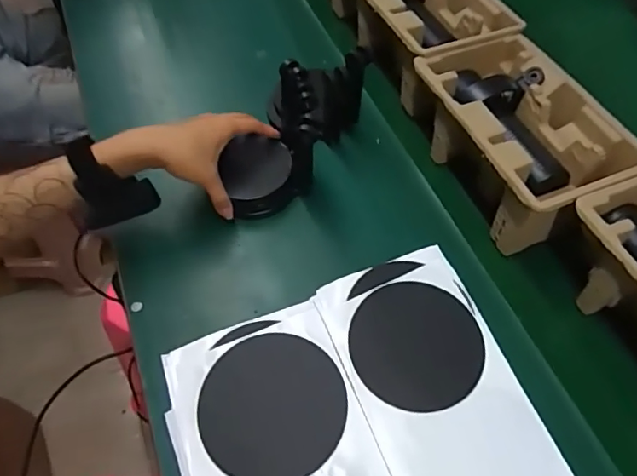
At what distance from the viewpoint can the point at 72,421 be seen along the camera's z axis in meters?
1.116

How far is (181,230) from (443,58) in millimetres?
355

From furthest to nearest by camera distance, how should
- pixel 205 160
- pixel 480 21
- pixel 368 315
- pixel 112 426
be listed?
pixel 112 426, pixel 480 21, pixel 205 160, pixel 368 315

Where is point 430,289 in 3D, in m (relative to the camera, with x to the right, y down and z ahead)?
(0.086, 0.039, 0.399)

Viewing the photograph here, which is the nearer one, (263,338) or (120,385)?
(263,338)

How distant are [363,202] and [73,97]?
0.581 meters

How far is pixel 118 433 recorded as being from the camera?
1134 mm

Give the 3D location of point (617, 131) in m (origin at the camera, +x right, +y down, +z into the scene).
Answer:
(0.297, -0.106, 0.504)

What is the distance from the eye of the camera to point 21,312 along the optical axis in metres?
1.239

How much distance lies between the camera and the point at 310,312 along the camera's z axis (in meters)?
0.378

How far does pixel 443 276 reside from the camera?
0.404 m

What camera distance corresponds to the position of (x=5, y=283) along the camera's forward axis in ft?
4.002

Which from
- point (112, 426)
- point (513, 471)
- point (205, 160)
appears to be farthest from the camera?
point (112, 426)

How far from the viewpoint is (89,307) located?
126.4 centimetres

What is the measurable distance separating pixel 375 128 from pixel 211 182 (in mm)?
227

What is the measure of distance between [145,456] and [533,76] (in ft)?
3.456

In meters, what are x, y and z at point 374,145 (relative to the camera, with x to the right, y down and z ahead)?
(0.070, -0.115, 0.630)

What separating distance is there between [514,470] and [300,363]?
0.151 m

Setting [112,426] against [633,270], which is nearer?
[633,270]

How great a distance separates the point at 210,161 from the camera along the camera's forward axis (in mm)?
499

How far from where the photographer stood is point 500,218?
0.521m

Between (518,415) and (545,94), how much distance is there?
34.6 centimetres

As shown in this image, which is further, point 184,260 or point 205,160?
point 184,260
